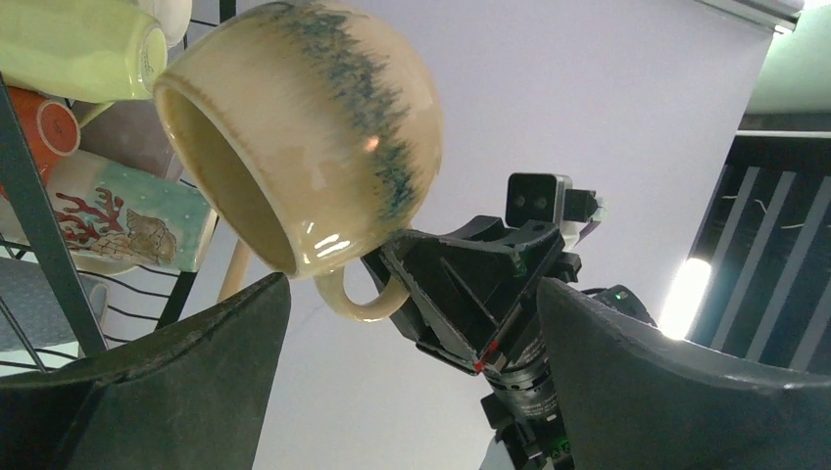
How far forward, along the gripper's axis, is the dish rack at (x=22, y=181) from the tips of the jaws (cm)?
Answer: Approx. 4.0 centimeters
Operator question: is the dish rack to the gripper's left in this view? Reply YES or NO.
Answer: YES
